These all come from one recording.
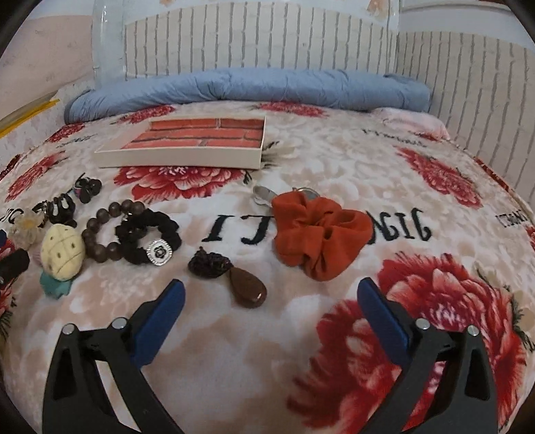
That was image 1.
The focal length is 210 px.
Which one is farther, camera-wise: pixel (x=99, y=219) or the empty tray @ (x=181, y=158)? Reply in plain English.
For pixel (x=99, y=219) versus the empty tray @ (x=181, y=158), the deeper object is the empty tray @ (x=181, y=158).

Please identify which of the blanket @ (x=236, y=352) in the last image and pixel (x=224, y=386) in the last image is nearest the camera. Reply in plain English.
Between pixel (x=224, y=386) in the last image and the blanket @ (x=236, y=352) in the last image, the nearer to the camera turns out to be pixel (x=224, y=386) in the last image.

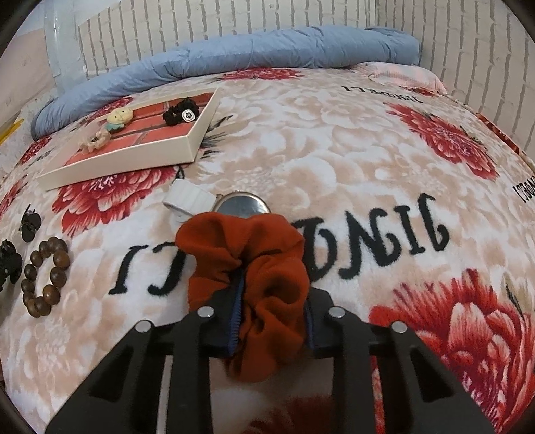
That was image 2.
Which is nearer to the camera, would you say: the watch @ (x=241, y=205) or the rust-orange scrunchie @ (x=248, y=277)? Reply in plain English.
Between the rust-orange scrunchie @ (x=248, y=277) and the watch @ (x=241, y=205), the nearer to the camera turns out to be the rust-orange scrunchie.

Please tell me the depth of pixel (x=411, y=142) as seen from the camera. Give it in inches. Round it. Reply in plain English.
The estimated depth of pixel (x=411, y=142) from the camera is 10 in.

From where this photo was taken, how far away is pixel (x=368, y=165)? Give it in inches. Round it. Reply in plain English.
The depth of pixel (x=368, y=165) is 8 in.

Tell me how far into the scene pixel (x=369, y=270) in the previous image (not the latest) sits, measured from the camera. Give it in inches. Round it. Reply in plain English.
From where the picture was taken, pixel (x=369, y=270) in the previous image (not the latest) is about 7 in away.

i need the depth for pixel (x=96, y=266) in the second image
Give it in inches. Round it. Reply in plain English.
Relative to the camera, pixel (x=96, y=266) in the second image sits at a depth of 5 in.

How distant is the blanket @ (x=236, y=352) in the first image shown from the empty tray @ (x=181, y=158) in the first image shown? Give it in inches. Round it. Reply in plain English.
Measured in 3D, the distance from the empty tray @ (x=181, y=158) in the first image shown to the blanket @ (x=236, y=352) in the first image shown is 11 in.

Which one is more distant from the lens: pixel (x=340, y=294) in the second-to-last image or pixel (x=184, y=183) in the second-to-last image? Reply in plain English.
Depth comparison of pixel (x=340, y=294) in the second-to-last image and pixel (x=184, y=183) in the second-to-last image: the farther is pixel (x=184, y=183) in the second-to-last image.

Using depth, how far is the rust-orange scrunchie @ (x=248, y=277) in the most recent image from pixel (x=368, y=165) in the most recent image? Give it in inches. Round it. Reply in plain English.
Pixel (x=368, y=165) in the most recent image lies at a distance from the rust-orange scrunchie @ (x=248, y=277) in the most recent image of about 7 in.

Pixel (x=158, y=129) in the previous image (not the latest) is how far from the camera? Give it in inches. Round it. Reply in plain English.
The camera sees pixel (x=158, y=129) in the previous image (not the latest) at a depth of 19 in.

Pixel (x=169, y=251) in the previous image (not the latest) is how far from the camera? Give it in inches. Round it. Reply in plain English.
From the lens, pixel (x=169, y=251) in the previous image (not the latest) is about 7 in away.

